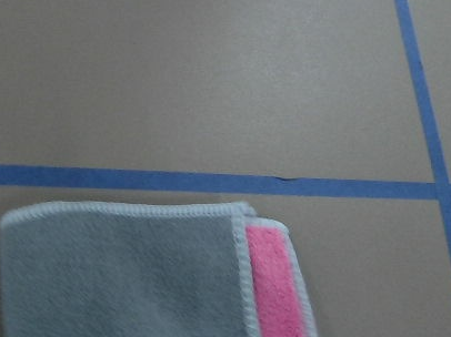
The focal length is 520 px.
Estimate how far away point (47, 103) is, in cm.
26.9
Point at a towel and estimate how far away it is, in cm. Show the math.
Position in the image: (174, 302)
Edges: (2, 300), (307, 300)
Span in the image = 307 − 2 = 305 px
Actual span ≈ 14.2 cm
Depth = focal length × actual span ÷ span in the image = 520 × 14.2 ÷ 305 = 24.2 cm
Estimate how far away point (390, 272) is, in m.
0.27
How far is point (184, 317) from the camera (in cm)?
23.9
